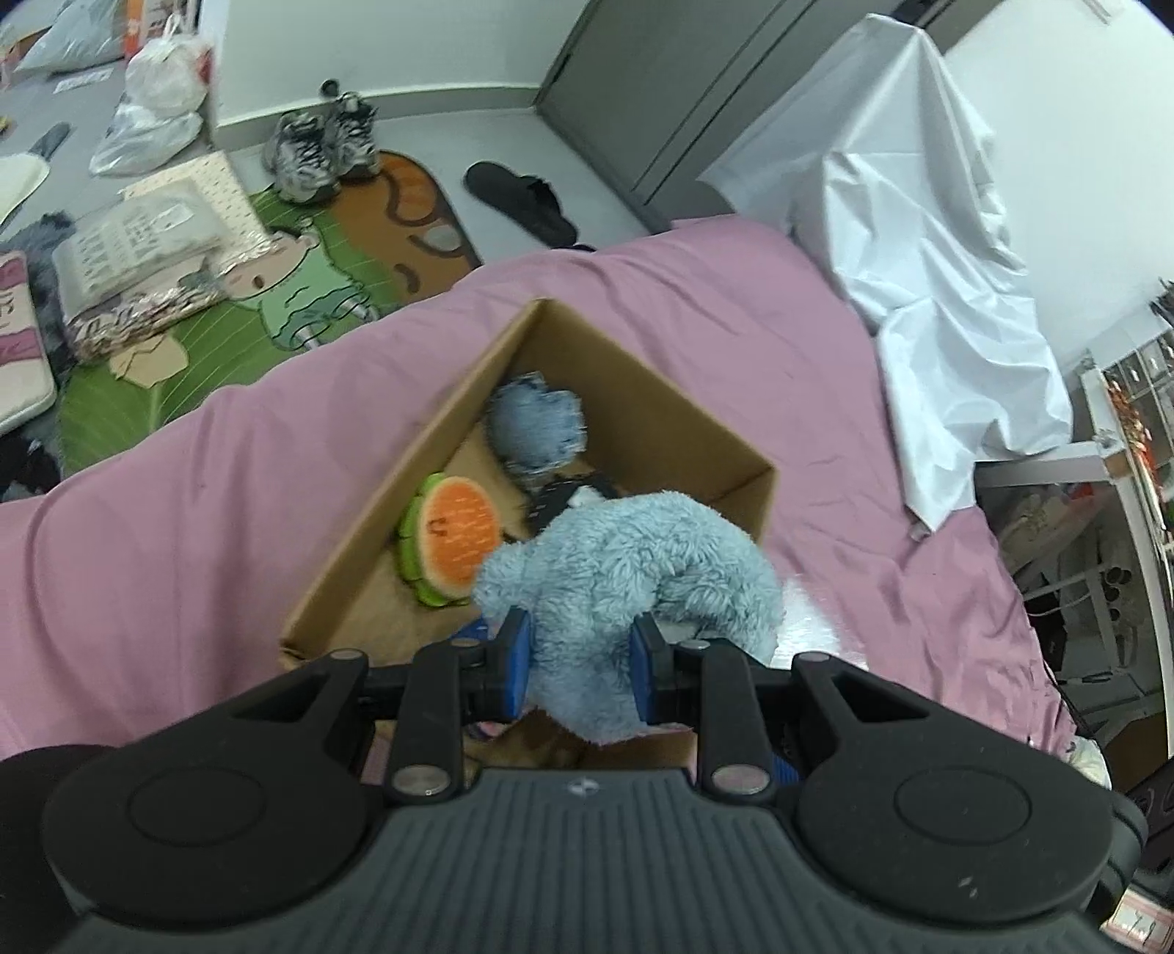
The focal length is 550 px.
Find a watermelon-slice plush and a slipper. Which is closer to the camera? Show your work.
Watermelon-slice plush: pixel (452, 540), depth ≈ 25.7 cm
Slipper: pixel (522, 202), depth ≈ 106.4 cm
Comparison: 25.7 < 106.4
Closer: watermelon-slice plush
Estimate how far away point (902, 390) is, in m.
0.55
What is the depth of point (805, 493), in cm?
43.0
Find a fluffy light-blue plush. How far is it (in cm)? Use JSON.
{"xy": [632, 558], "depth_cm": 14.8}
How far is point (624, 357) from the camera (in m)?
0.27
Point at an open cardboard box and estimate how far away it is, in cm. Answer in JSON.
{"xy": [661, 412], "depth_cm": 28.8}
